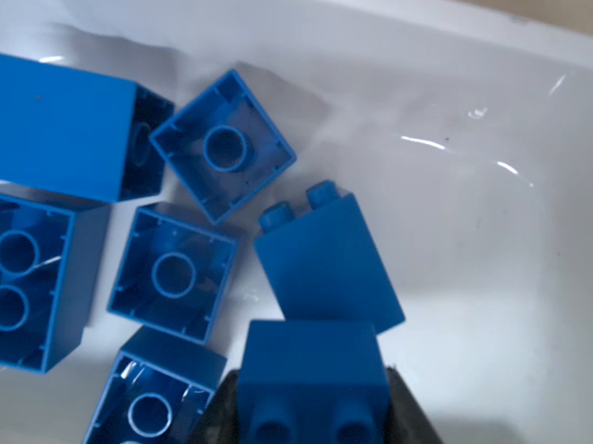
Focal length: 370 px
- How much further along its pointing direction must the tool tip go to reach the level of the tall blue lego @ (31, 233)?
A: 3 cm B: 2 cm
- A
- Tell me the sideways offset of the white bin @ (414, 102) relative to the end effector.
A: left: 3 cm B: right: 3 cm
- B
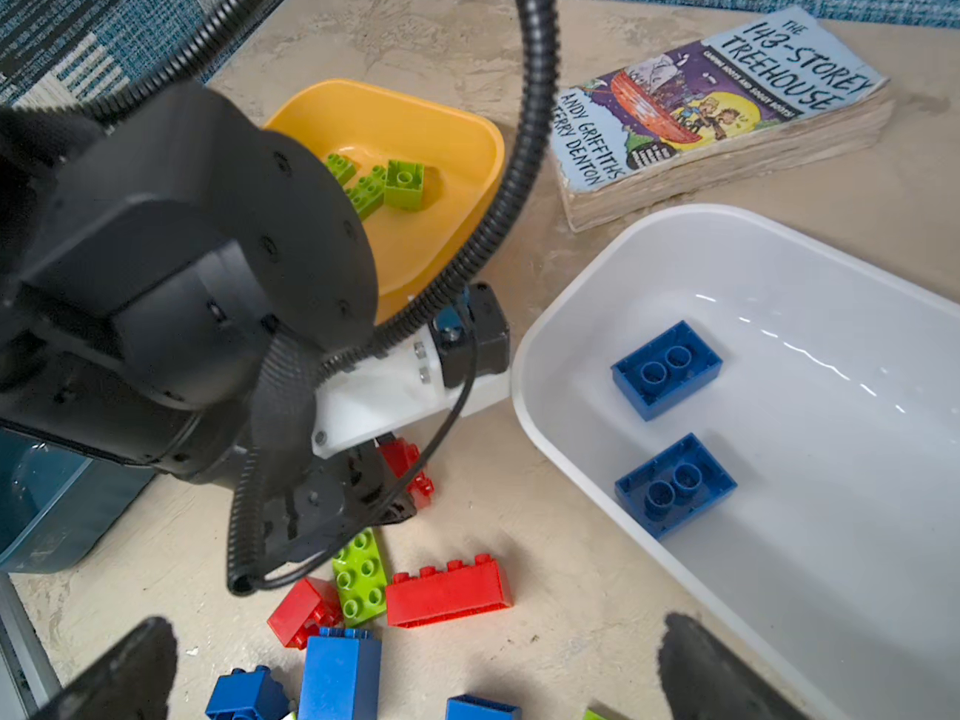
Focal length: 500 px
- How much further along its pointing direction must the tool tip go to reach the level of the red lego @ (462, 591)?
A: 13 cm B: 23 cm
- A
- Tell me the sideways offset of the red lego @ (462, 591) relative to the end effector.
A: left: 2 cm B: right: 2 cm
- B
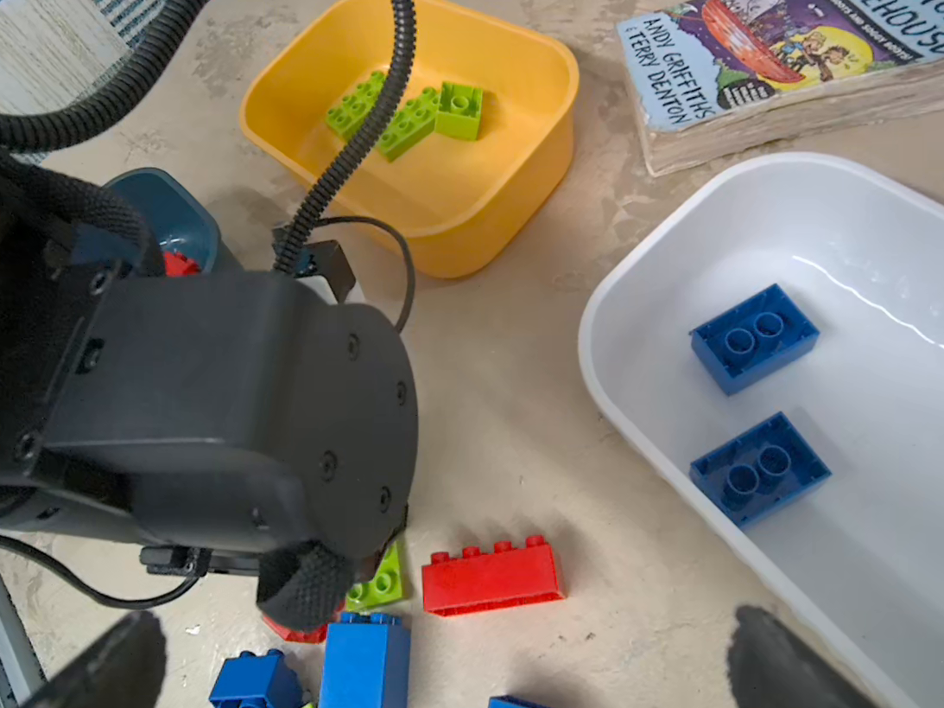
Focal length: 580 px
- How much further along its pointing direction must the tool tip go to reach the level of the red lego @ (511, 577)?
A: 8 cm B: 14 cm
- B
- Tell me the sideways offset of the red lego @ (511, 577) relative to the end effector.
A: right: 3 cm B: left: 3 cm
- A
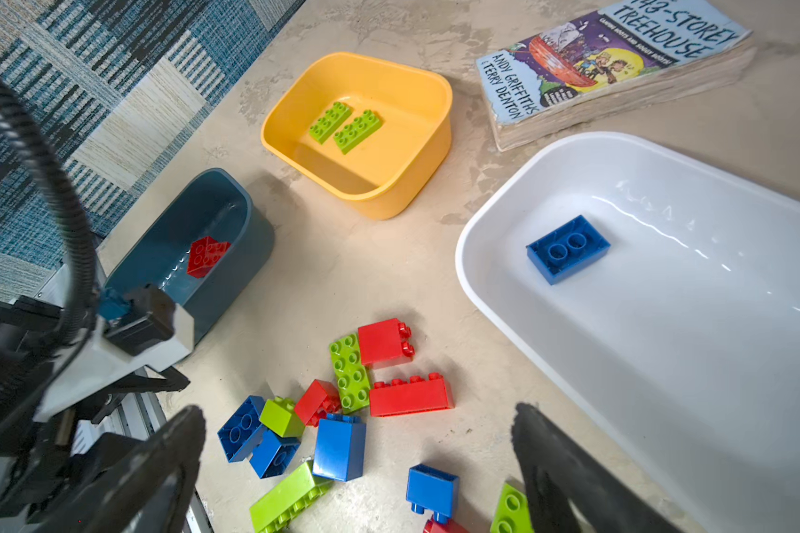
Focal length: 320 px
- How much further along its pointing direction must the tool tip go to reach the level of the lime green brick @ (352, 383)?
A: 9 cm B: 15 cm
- B
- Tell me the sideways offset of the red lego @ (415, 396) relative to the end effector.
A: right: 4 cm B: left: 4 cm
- A
